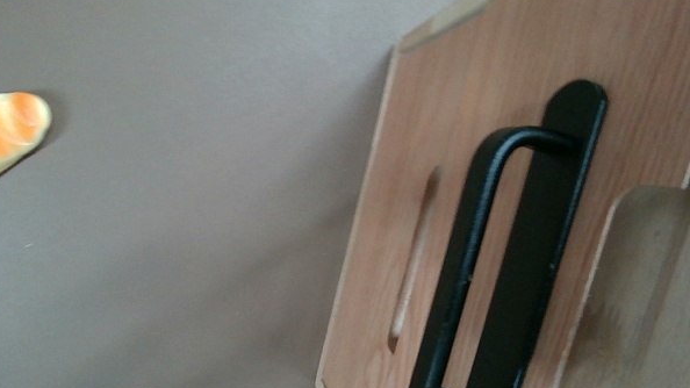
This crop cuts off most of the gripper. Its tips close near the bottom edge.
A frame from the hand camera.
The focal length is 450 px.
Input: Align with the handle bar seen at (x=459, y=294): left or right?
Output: Right.
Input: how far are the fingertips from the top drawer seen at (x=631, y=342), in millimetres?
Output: 111 millimetres.
